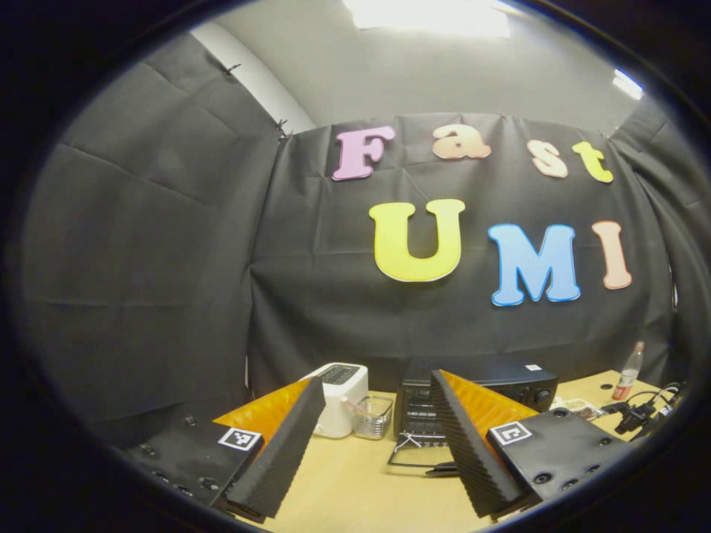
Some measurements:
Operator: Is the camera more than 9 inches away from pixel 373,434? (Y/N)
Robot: Y
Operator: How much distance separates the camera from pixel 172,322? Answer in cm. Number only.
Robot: 53.6
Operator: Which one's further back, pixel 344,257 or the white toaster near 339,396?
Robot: pixel 344,257
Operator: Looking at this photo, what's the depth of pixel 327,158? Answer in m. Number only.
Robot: 1.044
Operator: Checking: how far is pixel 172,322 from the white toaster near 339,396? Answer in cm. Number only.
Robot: 54.3
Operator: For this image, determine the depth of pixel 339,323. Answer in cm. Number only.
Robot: 81.2
